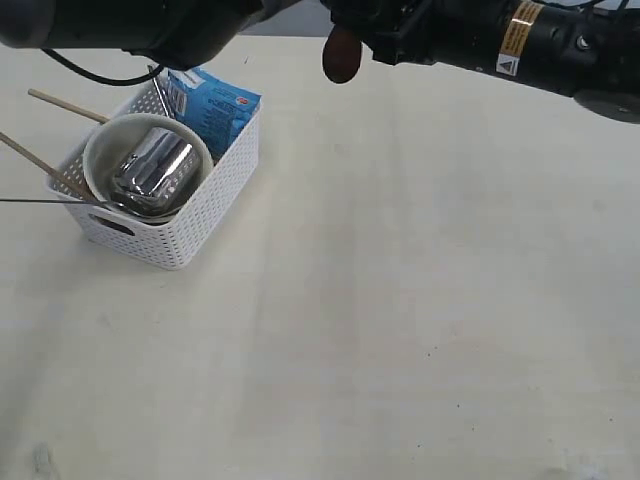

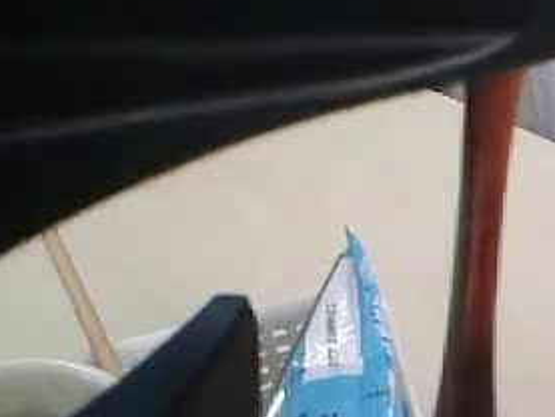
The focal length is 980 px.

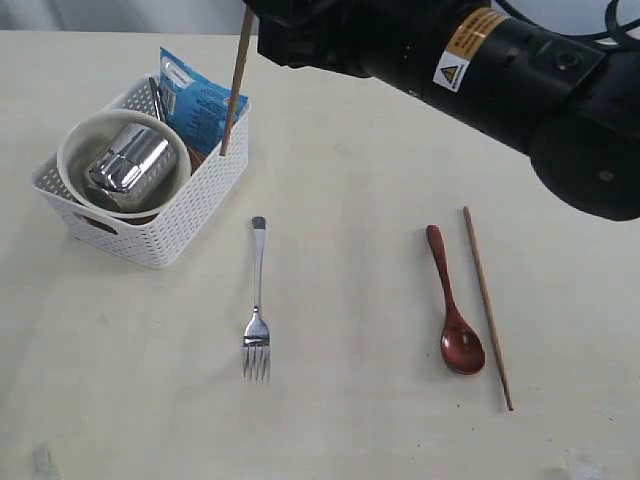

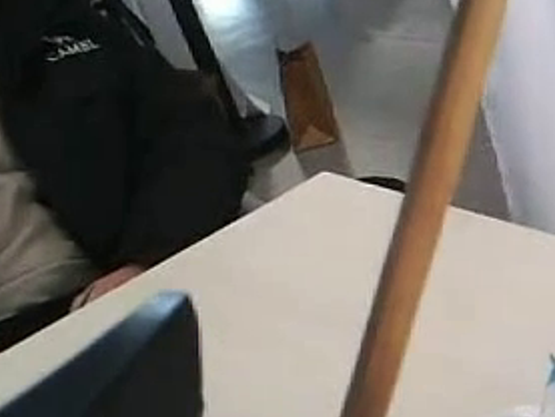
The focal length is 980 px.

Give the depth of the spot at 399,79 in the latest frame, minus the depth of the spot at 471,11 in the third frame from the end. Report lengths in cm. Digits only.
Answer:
270.5
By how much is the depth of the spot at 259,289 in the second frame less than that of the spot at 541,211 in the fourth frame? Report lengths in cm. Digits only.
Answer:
44.2
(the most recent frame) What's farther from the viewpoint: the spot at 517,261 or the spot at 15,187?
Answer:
spot at 15,187
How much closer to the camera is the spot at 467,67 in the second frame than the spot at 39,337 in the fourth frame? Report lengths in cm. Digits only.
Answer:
70.6
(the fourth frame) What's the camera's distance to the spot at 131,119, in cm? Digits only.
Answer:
118.0
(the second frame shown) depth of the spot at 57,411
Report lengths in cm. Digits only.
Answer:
36.7
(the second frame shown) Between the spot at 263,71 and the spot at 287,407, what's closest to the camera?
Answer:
spot at 263,71
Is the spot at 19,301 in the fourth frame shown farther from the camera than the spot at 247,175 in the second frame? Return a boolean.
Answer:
true
